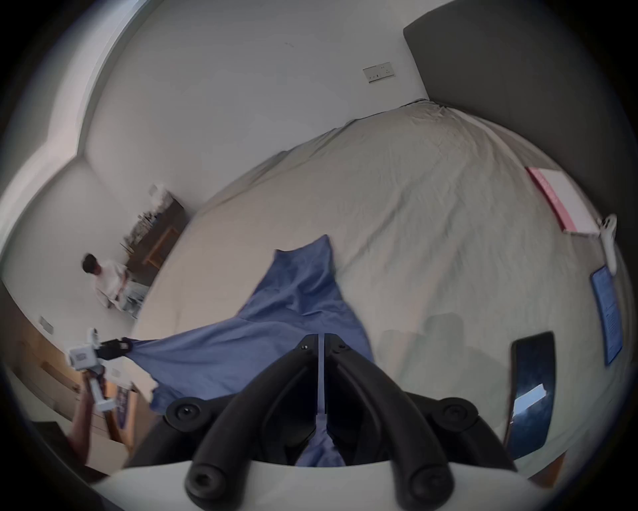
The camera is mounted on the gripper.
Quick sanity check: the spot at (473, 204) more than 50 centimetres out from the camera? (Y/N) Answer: N
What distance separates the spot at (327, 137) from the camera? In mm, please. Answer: 951 millimetres
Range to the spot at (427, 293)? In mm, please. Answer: 238 millimetres
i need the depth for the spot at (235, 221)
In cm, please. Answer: 74.9 centimetres
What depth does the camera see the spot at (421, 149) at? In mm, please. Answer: 466 millimetres
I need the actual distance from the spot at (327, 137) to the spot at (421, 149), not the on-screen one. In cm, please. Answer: 65.7 centimetres
